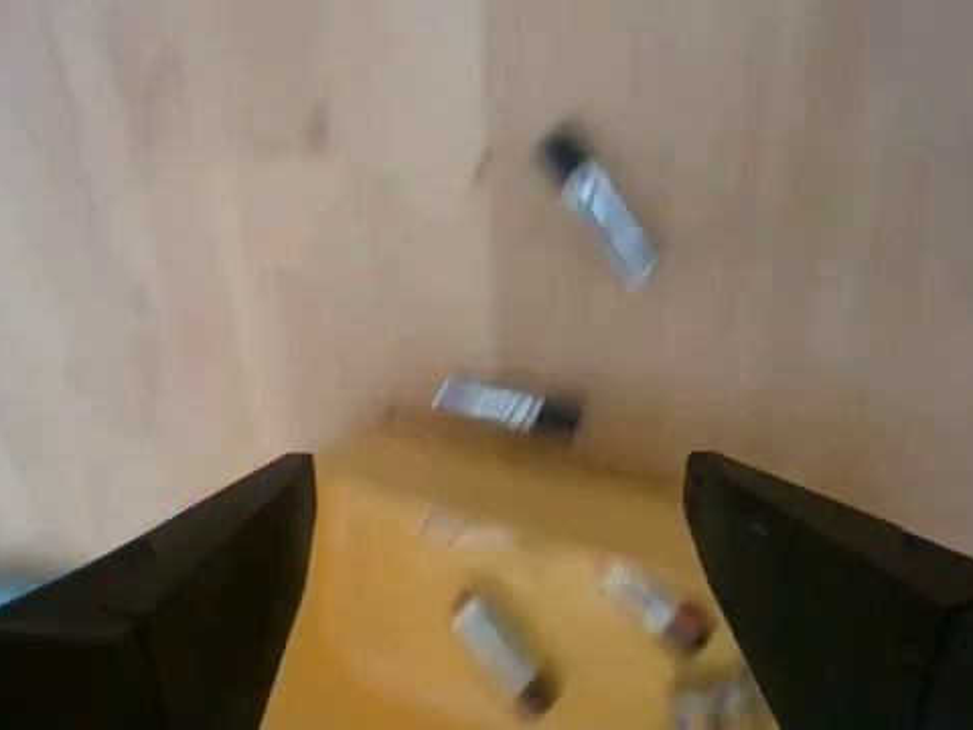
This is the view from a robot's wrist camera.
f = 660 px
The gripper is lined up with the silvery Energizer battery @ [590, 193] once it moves 3 cm to the right and 4 cm up.
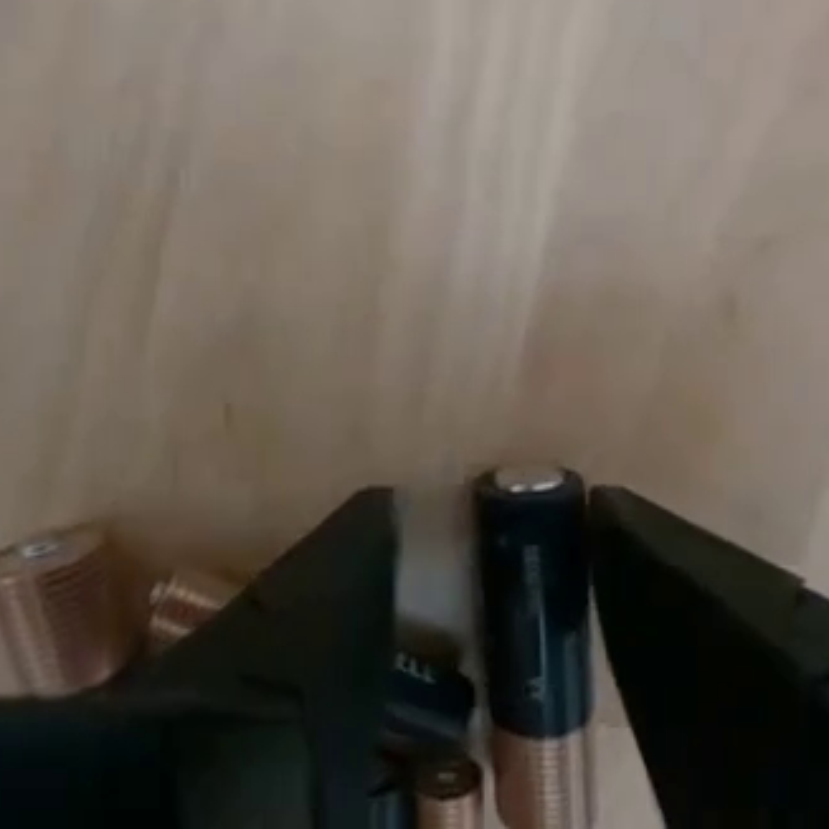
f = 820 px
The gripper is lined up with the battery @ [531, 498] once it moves 0 cm to the right and 1 cm up.
